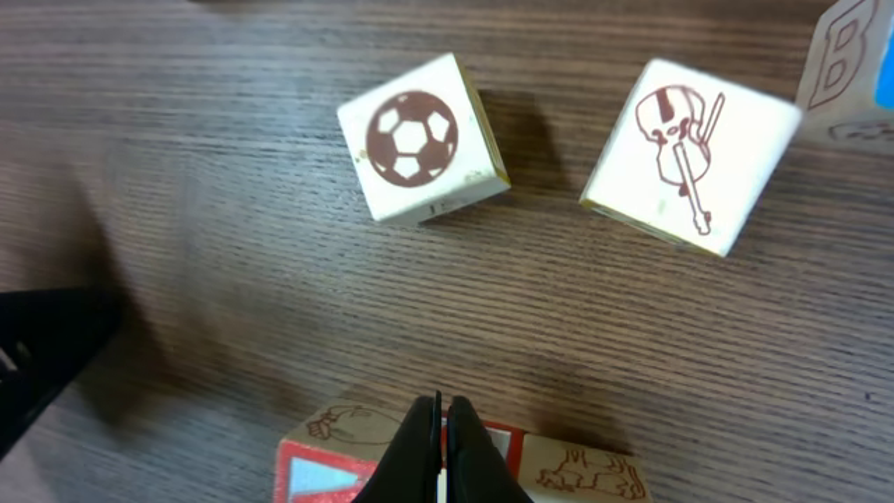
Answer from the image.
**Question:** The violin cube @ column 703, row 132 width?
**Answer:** 1.1 inches.

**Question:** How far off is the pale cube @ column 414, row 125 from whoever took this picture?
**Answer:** 3.9 inches.

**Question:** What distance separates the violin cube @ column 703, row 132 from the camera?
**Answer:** 3.4 inches.

